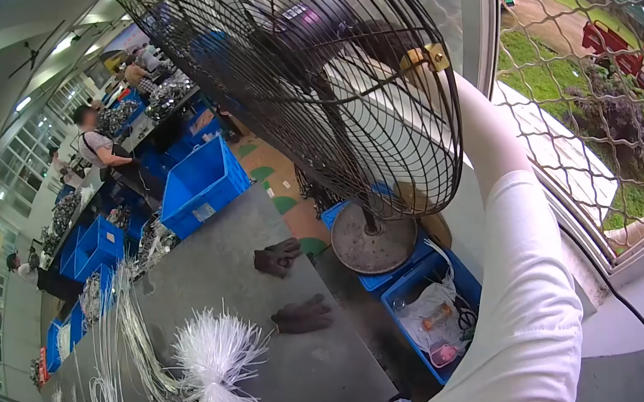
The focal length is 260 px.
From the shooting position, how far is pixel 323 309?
73.0cm

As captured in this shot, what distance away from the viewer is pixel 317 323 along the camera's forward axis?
71.5 cm

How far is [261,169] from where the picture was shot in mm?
2221

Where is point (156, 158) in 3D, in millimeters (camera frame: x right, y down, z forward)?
(-1811, -501, 2401)

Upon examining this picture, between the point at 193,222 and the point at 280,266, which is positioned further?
the point at 193,222

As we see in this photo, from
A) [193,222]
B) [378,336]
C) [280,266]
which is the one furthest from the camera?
[378,336]

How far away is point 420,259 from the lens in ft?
3.766

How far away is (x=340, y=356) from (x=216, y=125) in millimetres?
2555

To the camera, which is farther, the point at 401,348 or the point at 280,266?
the point at 401,348

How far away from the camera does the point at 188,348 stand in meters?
0.627

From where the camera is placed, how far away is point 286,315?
28.68 inches

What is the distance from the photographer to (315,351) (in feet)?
2.182

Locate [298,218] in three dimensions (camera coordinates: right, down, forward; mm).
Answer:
(-166, 128, 1851)

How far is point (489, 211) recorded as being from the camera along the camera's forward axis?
0.227m

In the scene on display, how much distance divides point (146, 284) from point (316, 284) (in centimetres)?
83.6

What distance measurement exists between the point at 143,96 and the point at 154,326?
10.990 feet

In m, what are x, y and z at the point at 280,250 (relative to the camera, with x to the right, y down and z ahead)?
(-0.142, 0.168, 0.861)

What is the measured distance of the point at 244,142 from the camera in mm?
2590

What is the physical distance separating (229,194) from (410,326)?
1.108 metres

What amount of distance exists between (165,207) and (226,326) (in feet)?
2.245

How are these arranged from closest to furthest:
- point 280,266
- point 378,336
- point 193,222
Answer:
point 280,266, point 193,222, point 378,336

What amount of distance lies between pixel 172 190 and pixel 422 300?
1426mm
